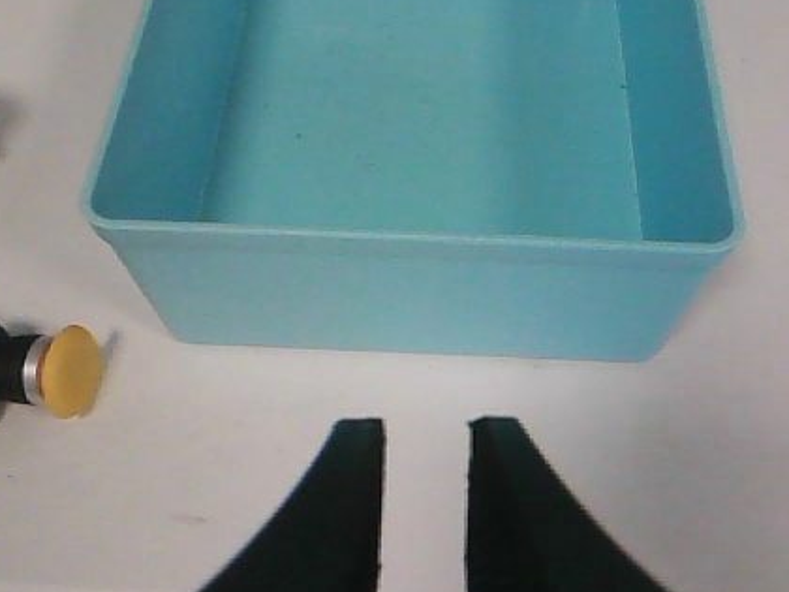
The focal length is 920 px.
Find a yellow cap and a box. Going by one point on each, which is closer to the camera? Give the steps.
Yellow cap: at (72, 363), depth ≈ 37.7 cm
Box: at (417, 119), depth ≈ 48.4 cm
Comparison: 37.7 < 48.4
Closer to the camera: yellow cap
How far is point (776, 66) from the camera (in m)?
0.51
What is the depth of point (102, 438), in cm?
38.8
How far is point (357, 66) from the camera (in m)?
0.51
